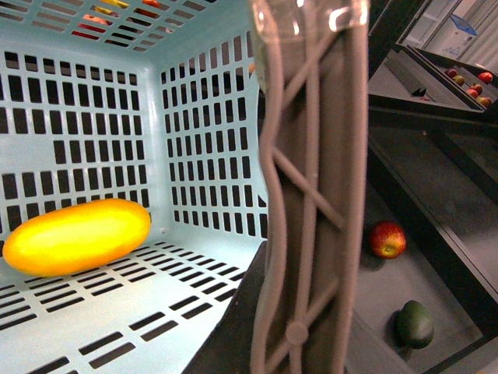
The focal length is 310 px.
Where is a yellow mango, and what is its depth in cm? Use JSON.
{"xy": [78, 238], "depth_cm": 25.0}
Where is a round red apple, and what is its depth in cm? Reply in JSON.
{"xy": [387, 241], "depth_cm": 69.4}
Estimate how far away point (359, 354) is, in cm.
6.4
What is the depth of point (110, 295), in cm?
23.2
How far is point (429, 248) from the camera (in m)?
0.780
